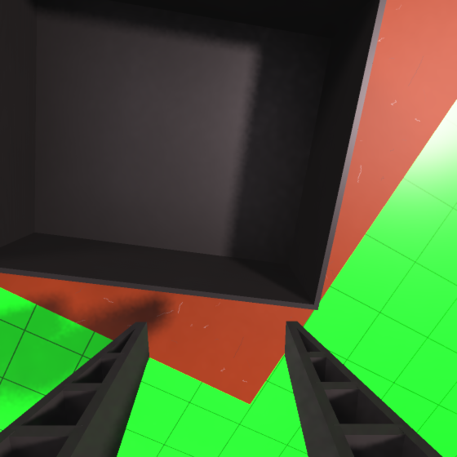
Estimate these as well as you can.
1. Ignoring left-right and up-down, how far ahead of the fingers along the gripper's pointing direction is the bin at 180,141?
Around 3.5 inches
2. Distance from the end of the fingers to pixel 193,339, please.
Around 4.3 inches
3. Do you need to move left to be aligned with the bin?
Yes
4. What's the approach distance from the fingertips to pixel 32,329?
Around 3.4 inches
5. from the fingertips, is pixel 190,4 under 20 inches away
Yes
